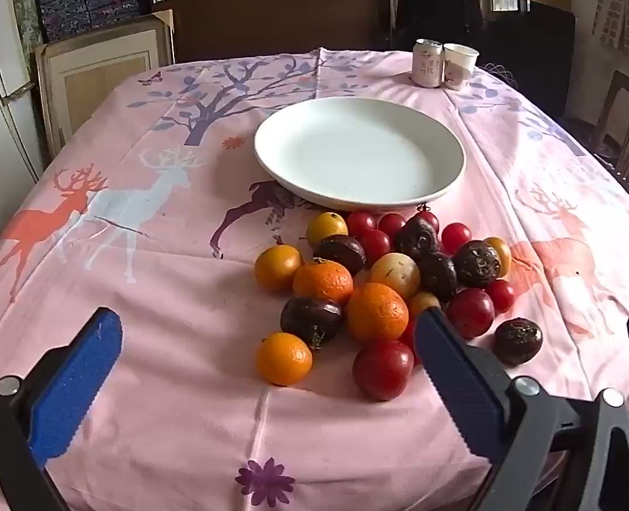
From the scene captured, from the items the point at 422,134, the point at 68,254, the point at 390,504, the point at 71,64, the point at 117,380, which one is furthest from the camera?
the point at 71,64

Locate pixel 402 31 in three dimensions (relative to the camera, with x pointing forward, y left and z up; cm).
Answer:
(114.9, -36.8, 83.9)

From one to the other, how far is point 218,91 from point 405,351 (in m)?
0.586

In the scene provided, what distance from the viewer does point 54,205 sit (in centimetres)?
35.7

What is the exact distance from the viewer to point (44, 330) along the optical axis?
23.9 centimetres

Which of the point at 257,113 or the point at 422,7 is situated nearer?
the point at 257,113

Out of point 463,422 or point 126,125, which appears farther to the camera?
point 126,125

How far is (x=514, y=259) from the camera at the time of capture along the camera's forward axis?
319 millimetres

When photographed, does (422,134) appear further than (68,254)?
Yes

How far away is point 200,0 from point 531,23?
1417 millimetres

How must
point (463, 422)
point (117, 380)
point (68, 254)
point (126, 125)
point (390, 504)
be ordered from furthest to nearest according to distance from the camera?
point (126, 125)
point (68, 254)
point (117, 380)
point (390, 504)
point (463, 422)

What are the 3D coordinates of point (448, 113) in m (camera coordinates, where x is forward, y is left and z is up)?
(0.549, -0.237, 0.234)

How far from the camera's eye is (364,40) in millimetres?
1226

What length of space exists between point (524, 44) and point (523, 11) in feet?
0.488

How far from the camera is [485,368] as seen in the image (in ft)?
0.253

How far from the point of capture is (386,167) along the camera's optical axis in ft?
1.387

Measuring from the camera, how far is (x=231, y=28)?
45.62 inches

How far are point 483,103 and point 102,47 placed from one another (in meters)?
1.373

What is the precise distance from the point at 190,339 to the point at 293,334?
0.082 meters

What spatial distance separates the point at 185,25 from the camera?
3.679 ft

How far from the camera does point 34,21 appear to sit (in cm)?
96.6

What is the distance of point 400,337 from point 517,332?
0.094 metres

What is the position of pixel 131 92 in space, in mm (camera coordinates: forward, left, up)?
(627, 384, 342)
